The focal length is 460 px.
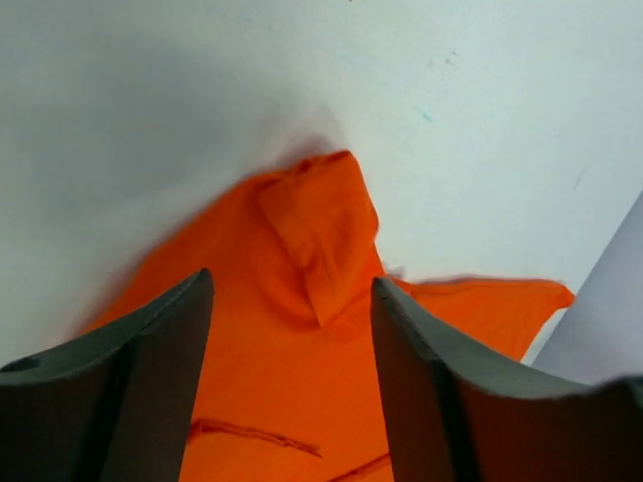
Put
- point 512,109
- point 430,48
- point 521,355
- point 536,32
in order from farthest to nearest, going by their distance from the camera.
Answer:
1. point 521,355
2. point 512,109
3. point 536,32
4. point 430,48

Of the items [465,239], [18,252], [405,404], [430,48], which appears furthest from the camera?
[465,239]

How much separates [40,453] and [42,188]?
11.8 centimetres

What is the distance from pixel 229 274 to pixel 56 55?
0.116 meters

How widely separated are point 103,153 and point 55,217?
2.9 cm

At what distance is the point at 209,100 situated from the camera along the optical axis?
6.87 inches

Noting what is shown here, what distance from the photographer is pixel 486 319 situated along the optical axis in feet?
1.584

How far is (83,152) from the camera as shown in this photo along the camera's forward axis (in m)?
0.154

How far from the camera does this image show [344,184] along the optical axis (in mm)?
214

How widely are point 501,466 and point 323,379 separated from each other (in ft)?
0.921

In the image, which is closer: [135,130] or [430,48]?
[135,130]

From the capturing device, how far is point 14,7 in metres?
0.124

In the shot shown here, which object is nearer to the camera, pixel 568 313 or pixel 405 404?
pixel 405 404

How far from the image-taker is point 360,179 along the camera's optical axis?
0.219 meters

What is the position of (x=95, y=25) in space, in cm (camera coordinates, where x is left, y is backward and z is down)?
(7.1, -13.8, -6.8)

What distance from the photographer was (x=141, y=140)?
16.6 centimetres

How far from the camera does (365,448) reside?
44.9cm

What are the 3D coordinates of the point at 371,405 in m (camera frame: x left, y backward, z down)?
(-0.044, -0.403, 0.144)

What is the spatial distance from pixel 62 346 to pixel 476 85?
265 mm

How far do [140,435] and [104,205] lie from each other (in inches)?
4.08

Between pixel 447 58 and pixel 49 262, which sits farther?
pixel 447 58

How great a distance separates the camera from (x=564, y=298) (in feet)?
1.939

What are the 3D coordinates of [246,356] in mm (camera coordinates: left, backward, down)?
(43, -261, 66)
